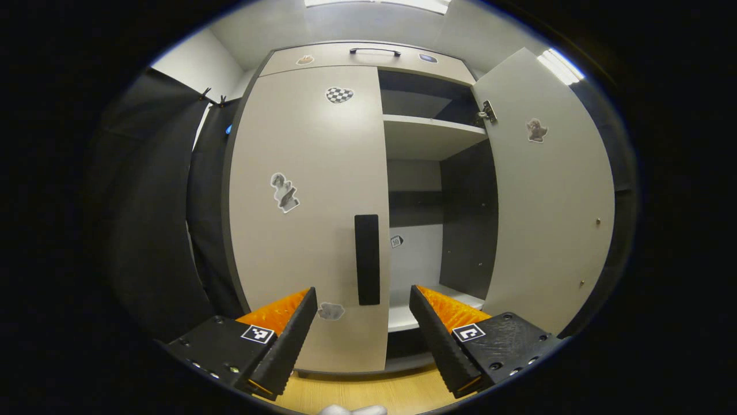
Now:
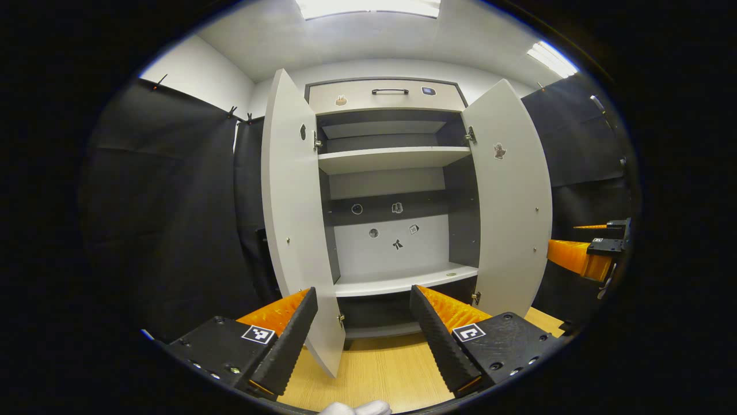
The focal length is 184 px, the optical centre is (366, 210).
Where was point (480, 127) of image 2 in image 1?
[501, 100]
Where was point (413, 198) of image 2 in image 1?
[397, 200]
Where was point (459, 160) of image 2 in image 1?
[464, 151]
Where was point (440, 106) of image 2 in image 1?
[444, 75]
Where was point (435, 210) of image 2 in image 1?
[425, 218]
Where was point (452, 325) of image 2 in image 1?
on the gripper
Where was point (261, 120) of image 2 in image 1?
[235, 101]
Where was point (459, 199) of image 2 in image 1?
[459, 204]
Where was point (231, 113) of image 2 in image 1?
[204, 94]
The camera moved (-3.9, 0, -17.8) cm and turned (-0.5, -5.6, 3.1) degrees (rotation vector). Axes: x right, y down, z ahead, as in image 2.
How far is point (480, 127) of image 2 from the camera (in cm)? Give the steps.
Match in image 1: (501, 100)
Lens distortion: too large to triangulate
Estimated depth ≈ 36.7 cm
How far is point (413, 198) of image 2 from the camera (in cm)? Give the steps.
Match in image 1: (397, 200)
Lens distortion: small
With the camera's turn undone = (397, 200) rotated by (0.5, 5.6, -3.1) degrees = (415, 196)
Shift in x = 415 - 413 = 2 px, too small to triangulate
Estimated depth ≈ 71.4 cm
